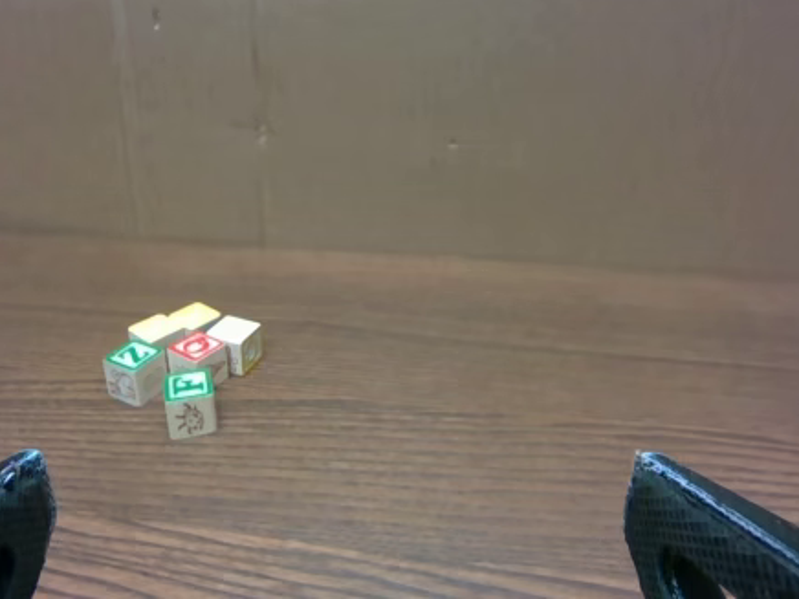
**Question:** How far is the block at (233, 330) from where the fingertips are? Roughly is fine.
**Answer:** About 14 inches

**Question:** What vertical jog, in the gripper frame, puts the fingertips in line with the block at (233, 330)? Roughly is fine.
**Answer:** Down 6 inches

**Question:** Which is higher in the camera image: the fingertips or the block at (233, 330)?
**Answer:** The block at (233, 330)

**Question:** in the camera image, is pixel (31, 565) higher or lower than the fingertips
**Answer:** Lower

